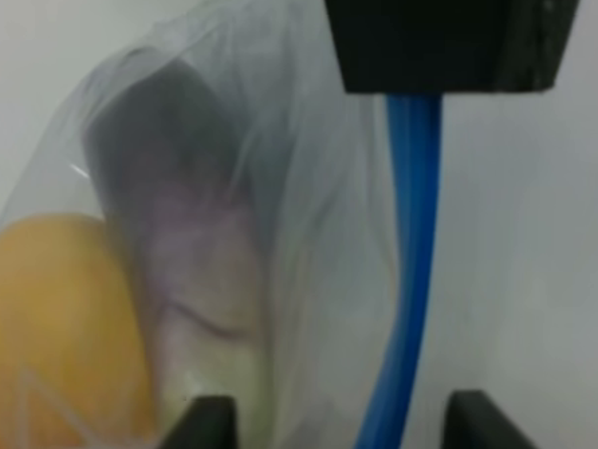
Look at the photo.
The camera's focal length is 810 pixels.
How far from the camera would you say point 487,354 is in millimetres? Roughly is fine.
Roughly 197 mm.

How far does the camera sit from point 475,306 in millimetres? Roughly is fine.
I'd say 202 mm.

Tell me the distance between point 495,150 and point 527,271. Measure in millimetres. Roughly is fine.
My estimate is 34 mm.

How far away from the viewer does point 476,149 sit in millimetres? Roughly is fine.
Its depth is about 213 mm.

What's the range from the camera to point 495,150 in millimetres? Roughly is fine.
209 mm from the camera.

